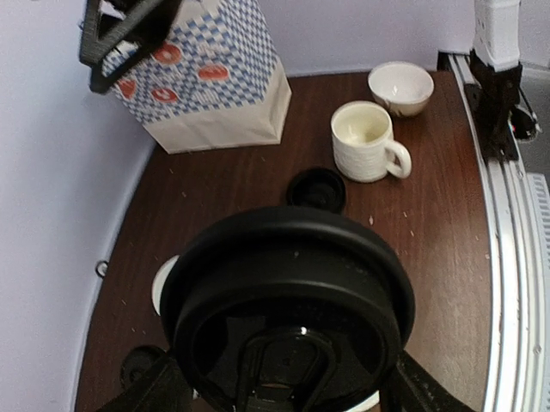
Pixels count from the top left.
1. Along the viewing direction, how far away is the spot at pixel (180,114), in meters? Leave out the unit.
0.507
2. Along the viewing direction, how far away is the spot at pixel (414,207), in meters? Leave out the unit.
0.406
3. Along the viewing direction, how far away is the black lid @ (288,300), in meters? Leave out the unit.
0.071
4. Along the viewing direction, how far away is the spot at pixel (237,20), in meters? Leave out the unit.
0.370
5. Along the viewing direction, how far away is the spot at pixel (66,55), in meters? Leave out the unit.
0.423
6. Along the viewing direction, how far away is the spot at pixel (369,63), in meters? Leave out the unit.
0.618
